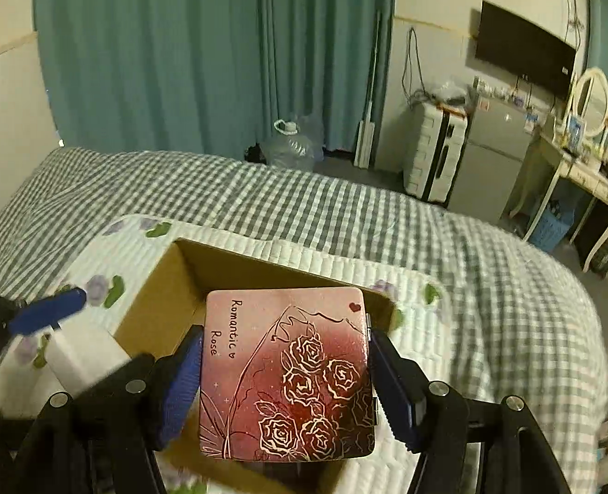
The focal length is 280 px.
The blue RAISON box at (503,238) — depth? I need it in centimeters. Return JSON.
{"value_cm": null}
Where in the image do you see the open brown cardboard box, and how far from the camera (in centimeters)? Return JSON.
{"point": [158, 297], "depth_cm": 26}
